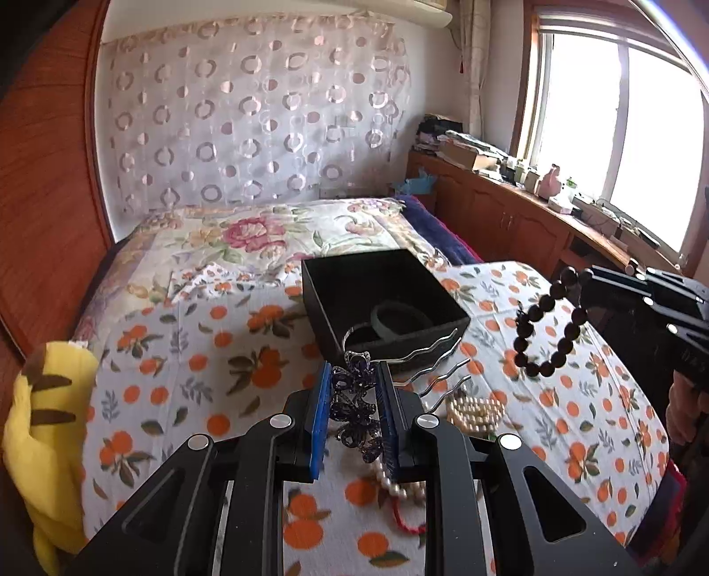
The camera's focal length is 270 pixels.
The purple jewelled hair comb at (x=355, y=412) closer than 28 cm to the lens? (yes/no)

yes

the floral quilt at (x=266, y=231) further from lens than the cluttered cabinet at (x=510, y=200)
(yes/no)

no

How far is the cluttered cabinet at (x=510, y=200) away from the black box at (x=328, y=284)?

around 144.0 cm

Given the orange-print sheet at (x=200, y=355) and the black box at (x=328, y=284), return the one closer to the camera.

the orange-print sheet

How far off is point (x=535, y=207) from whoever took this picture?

around 113.3 cm

